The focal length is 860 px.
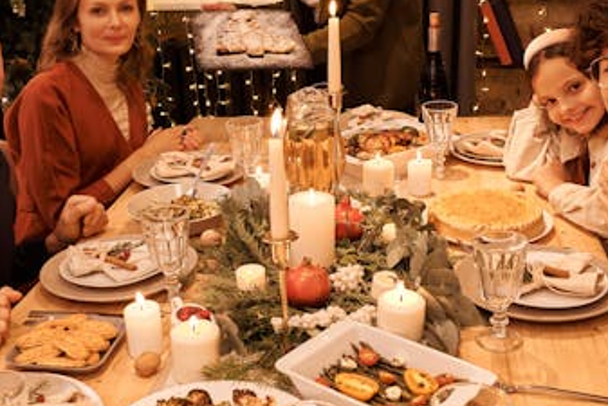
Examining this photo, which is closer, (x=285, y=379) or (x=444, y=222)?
(x=285, y=379)

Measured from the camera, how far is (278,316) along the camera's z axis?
4.85 feet

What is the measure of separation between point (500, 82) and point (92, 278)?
3251 mm

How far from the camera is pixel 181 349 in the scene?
4.50ft

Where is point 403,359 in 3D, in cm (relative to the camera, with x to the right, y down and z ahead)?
(15, 25, 134)

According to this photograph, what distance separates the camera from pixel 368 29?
3422 millimetres

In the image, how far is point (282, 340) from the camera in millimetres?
1421

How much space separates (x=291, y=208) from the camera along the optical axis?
1569 mm

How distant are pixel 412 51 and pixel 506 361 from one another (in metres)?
2.33

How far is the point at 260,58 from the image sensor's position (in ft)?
9.36

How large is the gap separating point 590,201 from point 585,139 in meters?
0.34

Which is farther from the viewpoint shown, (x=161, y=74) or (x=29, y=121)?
(x=161, y=74)

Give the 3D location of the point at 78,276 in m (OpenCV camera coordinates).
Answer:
(-0.46, 0.15, 1.74)

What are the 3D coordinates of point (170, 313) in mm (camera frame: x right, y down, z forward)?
(-254, 208, 1627)

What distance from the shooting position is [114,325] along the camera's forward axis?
5.05 feet

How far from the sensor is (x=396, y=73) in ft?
11.7

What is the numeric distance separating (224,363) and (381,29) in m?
2.43

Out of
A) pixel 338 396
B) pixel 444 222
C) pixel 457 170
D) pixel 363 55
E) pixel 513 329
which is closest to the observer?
pixel 338 396

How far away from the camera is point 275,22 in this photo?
124 inches

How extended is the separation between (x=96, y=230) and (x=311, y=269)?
74 centimetres

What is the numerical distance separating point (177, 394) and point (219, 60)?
5.63 feet

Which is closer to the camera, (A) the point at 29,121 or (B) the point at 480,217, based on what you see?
(B) the point at 480,217

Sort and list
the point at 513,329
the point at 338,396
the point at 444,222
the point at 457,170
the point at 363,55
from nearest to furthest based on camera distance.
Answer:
the point at 338,396
the point at 513,329
the point at 444,222
the point at 457,170
the point at 363,55
